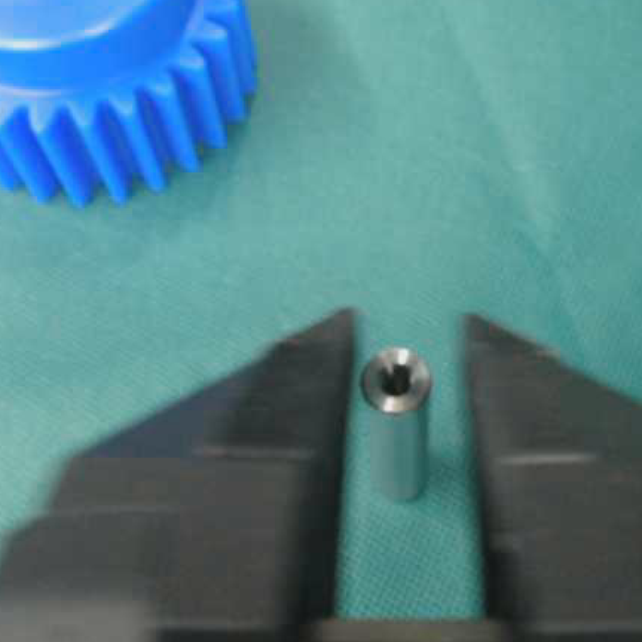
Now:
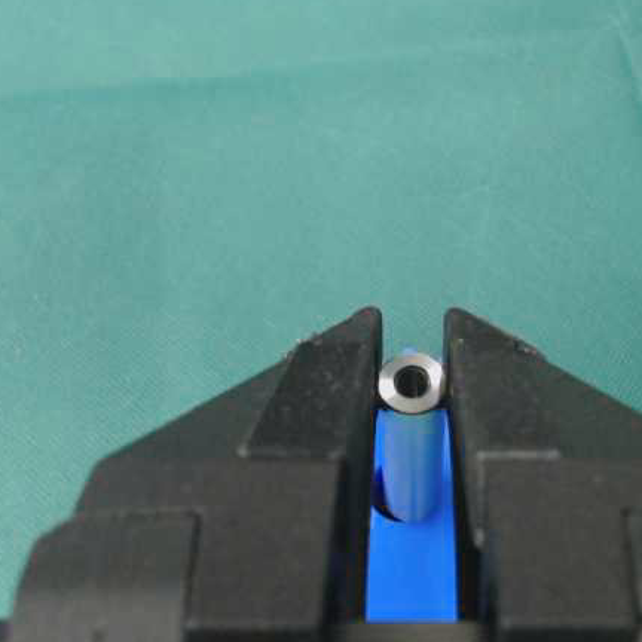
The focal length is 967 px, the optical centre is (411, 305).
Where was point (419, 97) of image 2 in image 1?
out of view
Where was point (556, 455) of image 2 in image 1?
on the gripper
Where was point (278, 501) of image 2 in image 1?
on the gripper
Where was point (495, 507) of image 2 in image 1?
on the gripper
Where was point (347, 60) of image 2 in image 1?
out of view
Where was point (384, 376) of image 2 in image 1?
moved
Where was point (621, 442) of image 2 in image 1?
on the gripper
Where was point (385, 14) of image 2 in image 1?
out of view
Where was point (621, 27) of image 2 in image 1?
out of view
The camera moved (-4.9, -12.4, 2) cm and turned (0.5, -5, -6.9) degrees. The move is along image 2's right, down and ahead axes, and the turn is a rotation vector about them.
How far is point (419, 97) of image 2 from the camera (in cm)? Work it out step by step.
In image 1: out of view, so can't triangulate
Depth by eye ≈ 31.0 cm
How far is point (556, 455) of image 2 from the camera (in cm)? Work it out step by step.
In image 1: it moves with the camera, so can't triangulate
Depth by eye ≈ 9.8 cm
